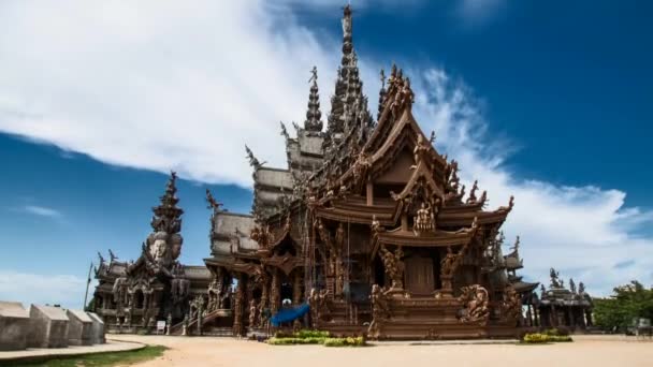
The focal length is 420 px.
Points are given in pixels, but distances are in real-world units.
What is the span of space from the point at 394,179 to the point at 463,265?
553cm

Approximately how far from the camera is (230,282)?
33812 mm

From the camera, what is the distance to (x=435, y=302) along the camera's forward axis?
17.1 m

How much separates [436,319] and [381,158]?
8.80 meters

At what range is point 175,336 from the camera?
2848 centimetres

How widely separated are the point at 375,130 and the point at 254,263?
11.8m

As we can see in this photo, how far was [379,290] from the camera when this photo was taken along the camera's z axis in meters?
16.3

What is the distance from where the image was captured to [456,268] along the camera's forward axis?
63.6 ft

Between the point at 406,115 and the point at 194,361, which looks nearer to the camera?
the point at 194,361

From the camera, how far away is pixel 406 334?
16109mm

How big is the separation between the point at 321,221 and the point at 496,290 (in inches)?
479

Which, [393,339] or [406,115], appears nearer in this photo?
[393,339]

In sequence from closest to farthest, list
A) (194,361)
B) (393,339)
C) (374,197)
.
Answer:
(194,361), (393,339), (374,197)

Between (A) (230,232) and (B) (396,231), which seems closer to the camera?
(B) (396,231)

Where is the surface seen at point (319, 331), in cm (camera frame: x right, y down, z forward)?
(-27, 579, 1655)

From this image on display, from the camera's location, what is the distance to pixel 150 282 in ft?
118

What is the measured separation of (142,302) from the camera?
3625 centimetres

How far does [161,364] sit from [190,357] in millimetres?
1982

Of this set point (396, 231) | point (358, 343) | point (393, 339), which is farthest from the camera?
point (396, 231)

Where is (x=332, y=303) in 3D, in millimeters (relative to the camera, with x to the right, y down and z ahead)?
(250, 5059, 17828)

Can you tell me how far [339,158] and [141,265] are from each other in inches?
776

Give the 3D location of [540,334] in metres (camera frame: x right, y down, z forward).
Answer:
(7.72, 5.44, 15.20)

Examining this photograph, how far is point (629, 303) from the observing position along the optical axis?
107ft
